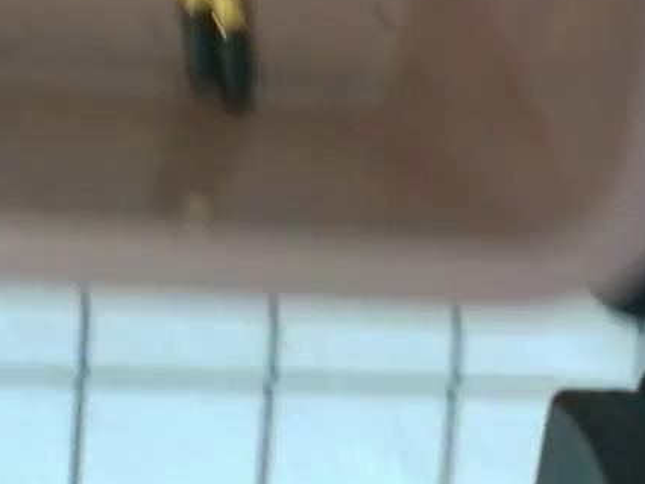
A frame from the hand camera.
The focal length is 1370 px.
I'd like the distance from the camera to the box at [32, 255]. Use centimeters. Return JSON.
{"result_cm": 24.2}
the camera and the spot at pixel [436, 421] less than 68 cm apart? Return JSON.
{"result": true}
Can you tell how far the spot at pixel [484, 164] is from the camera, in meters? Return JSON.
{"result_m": 0.301}
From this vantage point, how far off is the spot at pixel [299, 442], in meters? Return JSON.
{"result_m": 0.355}
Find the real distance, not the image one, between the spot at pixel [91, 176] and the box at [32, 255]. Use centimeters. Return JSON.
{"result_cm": 3.0}
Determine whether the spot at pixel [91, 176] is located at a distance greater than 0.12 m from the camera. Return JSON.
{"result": true}
